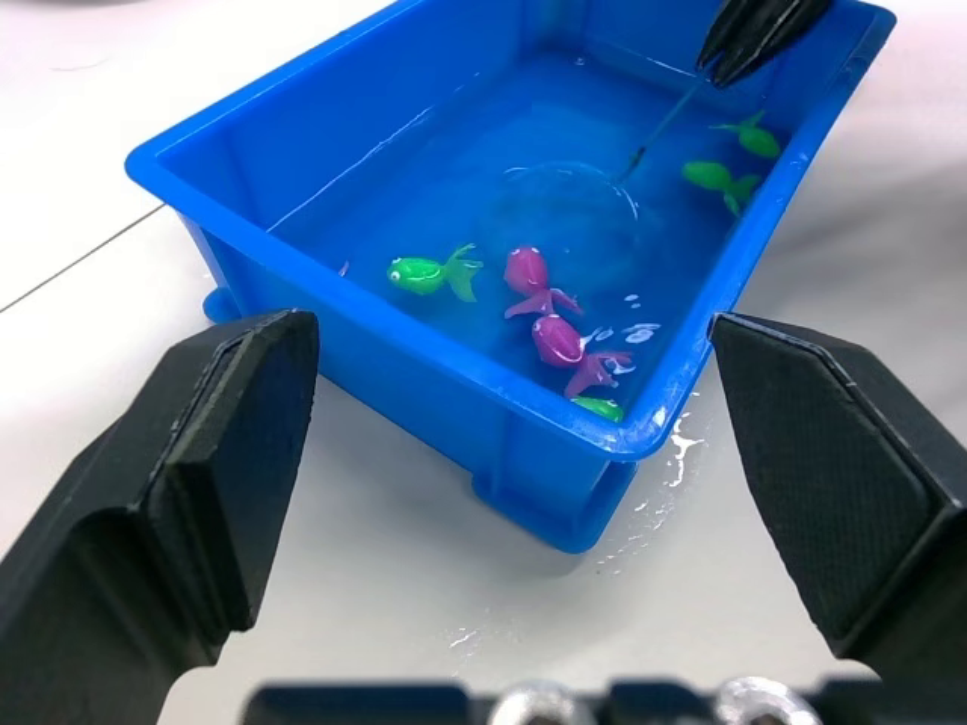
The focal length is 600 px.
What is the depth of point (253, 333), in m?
0.075
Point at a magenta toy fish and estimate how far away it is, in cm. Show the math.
Location: (559, 343)
Edge pixels: (534, 341), (613, 383)
Span in pixels = √((613 − 534)² + (383 − 341)²) = 89 px
Real span ≈ 3.4 cm
Distance = focal length × real span ÷ span in pixels = 600 × 3.4 ÷ 89 = 22.9 cm
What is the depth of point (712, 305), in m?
0.169
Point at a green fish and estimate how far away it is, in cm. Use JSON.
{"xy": [417, 275], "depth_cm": 24.4}
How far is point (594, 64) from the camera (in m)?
0.364
